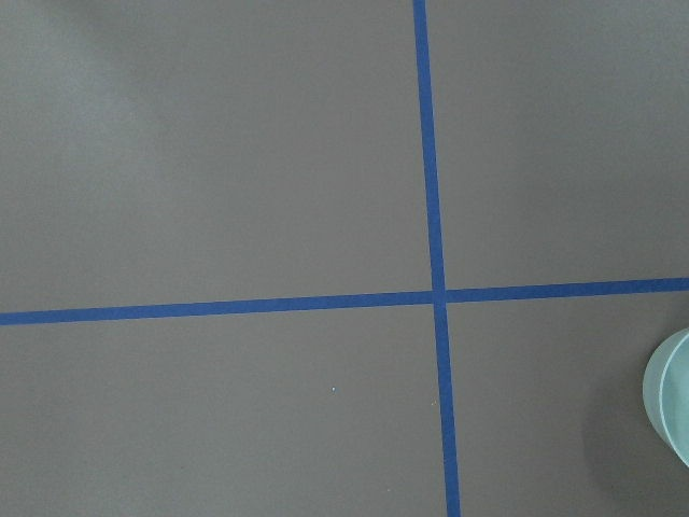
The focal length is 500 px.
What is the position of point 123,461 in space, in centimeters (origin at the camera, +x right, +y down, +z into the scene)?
(-17.5, 15.9, 39.6)

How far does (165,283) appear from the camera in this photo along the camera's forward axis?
40.1 centimetres

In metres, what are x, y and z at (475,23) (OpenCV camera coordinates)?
(0.104, -0.189, 0.398)

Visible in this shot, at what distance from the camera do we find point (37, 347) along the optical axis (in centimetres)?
40.4

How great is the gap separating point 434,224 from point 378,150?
74mm

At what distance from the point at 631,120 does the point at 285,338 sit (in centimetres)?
31.9

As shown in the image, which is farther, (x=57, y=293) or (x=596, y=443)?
(x=57, y=293)

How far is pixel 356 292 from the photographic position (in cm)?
39.2

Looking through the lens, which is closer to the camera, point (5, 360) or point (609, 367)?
point (609, 367)

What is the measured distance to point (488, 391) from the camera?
38.4cm

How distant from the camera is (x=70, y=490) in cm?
39.7

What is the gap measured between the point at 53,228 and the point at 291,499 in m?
0.289

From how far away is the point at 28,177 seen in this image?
1.348ft

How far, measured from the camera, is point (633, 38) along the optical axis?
390 millimetres

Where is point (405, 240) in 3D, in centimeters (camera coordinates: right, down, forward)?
(4.8, -1.6, 39.2)

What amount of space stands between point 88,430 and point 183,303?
12.7 centimetres

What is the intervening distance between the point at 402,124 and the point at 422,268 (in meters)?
0.116

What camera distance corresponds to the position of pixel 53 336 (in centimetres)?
40.3

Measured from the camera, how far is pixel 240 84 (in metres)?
0.405

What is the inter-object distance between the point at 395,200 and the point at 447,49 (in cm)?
12.8

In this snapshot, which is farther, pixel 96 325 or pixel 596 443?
pixel 96 325
